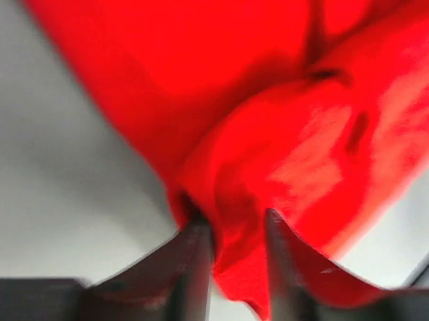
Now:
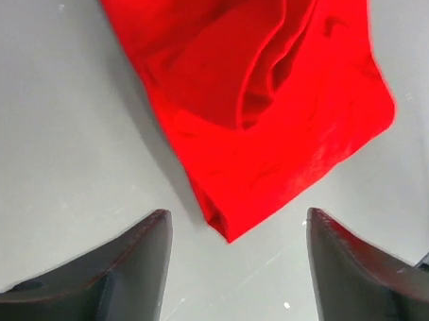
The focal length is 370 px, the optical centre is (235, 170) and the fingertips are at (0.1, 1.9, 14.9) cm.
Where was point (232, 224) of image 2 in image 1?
[261, 304]
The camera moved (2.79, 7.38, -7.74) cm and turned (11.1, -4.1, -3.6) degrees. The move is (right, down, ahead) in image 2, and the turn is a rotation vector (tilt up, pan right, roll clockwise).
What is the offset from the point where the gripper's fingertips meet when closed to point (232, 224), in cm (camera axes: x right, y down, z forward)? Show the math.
Match in image 1: (261, 304)
Lens distortion: small
Without the rotation = (261, 304) rotated by (-11.1, 4.1, 3.6) degrees = (280, 396)
Disparity in y = 396 - 224 = 172 px
Pixels from centre = 396 - 170 = 226 px
Depth = (focal length × move down - pixels from centre × move ahead) / disparity = (370 × 7.38 - 226 × (-7.74)) / 172 = (2730.6 - (-1749.24)) / 172 = 4479.84 / 172 = 26.0 cm
Right of the camera = (x - centre x) × depth / focal length = (232 - 235) × 26.0 / 370 = -0.2 cm
Down from the camera = (y - centre y) × depth / focal length = (224 - 170) × 26.0 / 370 = 3.8 cm
Offset = (right, down, depth) - fingertips = (-0.2, 3.8, 26.0) - (0.1, 1.9, 14.9) = (-0.3, 1.9, 11.1) cm
Would the fingertips close on that exact spot? no
